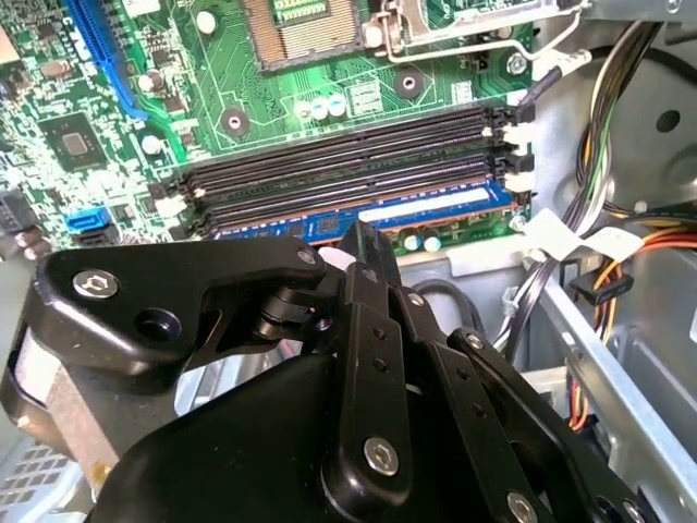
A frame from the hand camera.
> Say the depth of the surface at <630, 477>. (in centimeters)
15.6
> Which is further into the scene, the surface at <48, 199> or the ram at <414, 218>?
surface at <48, 199>
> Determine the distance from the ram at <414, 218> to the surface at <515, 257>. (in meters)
0.082
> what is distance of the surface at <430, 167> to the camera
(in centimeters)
19.0
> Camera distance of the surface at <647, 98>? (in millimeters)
189
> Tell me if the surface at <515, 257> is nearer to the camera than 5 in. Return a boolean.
False
